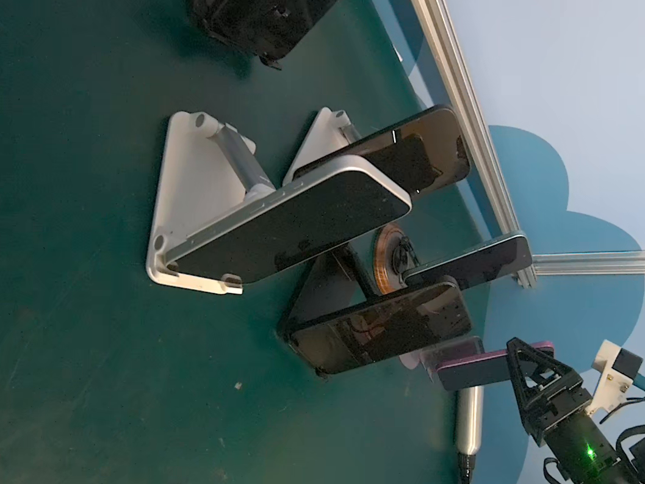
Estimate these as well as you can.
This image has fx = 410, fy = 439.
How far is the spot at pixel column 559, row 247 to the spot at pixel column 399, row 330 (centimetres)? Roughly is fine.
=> Looks like 73cm.
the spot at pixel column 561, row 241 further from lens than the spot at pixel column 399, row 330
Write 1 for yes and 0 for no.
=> 1
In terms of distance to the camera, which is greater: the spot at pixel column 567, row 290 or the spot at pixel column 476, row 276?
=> It would be the spot at pixel column 567, row 290.
